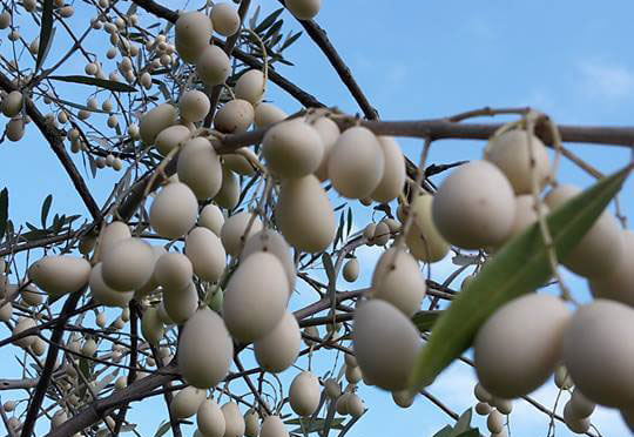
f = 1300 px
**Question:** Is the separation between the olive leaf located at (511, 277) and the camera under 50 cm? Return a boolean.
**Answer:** true

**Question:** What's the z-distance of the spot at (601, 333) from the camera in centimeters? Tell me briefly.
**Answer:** Roughly 21.7 cm.

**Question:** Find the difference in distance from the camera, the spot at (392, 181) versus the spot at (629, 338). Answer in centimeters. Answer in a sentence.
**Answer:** Depth difference is 8.1 cm.

